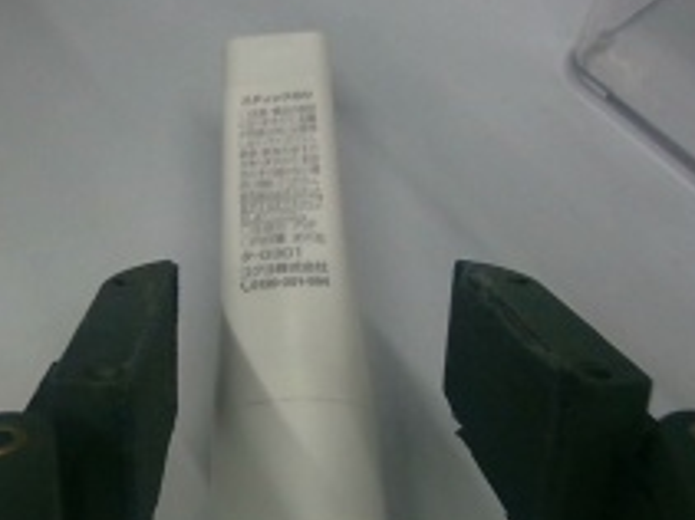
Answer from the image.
Taking depth into account, the white tube near [288, 291] and the point at [139, 485] are 5 centimetres apart.
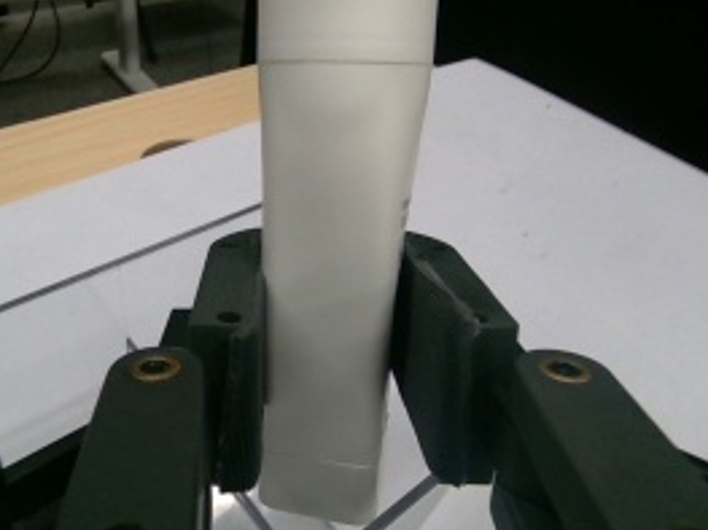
Taking depth into account, the white tube near [340, 265] and the point at [154, 364] are 3 centimetres apart.
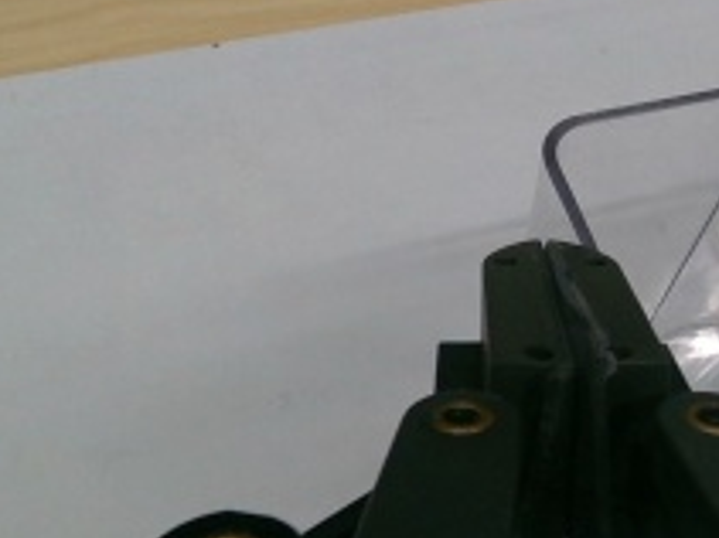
Taking depth into account, the point at [189, 32] and the point at [632, 22] are 17 centimetres apart.
